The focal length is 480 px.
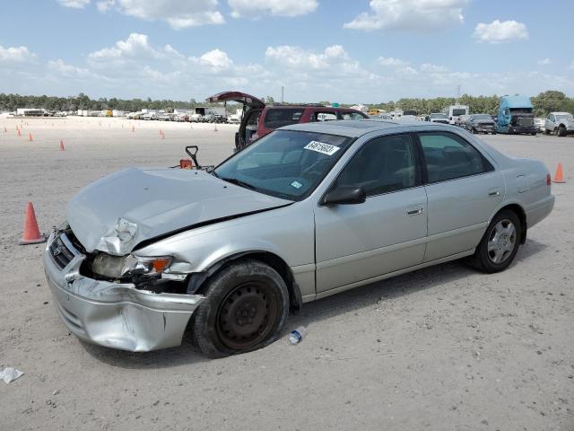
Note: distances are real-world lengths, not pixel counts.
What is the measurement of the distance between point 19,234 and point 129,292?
13.6 feet

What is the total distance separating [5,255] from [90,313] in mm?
3076

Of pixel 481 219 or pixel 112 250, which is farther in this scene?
pixel 481 219

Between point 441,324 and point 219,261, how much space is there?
196 cm

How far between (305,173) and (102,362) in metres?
2.06

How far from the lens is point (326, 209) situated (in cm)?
364

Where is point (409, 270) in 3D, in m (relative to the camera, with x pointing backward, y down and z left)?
(-4.35, 0.50, -1.12)

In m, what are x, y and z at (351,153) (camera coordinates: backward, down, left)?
(-3.92, -0.51, -0.53)

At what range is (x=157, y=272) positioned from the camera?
3.02 meters

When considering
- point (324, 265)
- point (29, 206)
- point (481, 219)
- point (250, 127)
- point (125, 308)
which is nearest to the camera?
point (125, 308)

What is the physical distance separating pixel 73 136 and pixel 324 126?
28.9 m

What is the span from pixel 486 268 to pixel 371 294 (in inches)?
54.7

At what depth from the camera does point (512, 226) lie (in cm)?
509

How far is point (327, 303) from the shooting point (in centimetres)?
430

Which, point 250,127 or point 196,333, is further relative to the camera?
point 250,127

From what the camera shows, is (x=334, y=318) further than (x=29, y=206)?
No

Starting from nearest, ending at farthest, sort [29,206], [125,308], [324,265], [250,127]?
[125,308] → [324,265] → [29,206] → [250,127]

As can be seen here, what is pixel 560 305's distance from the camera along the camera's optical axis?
4.26 m

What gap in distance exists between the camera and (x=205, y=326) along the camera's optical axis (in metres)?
3.16

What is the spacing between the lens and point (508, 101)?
36375 millimetres

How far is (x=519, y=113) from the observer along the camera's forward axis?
35.8 metres

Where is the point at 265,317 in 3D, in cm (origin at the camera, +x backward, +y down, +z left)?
(-345, 74, 15)

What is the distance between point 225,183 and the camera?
4016mm
